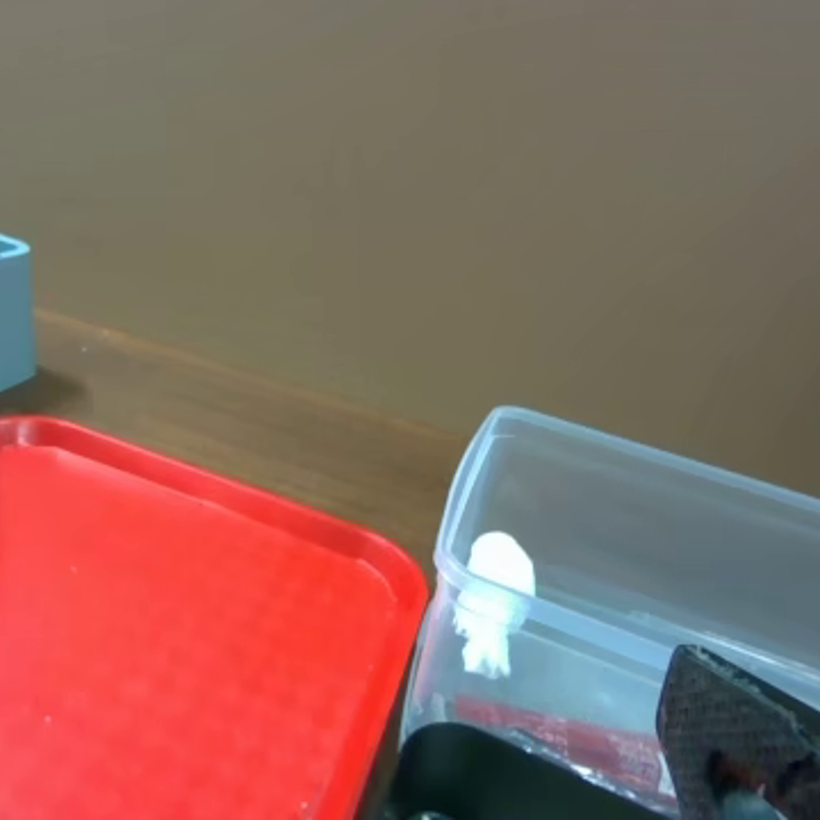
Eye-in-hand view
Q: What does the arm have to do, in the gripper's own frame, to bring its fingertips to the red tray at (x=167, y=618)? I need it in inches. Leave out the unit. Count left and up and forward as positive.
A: (2.7, -6.9, 8.5)
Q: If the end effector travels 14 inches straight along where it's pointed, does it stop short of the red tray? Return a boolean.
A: false
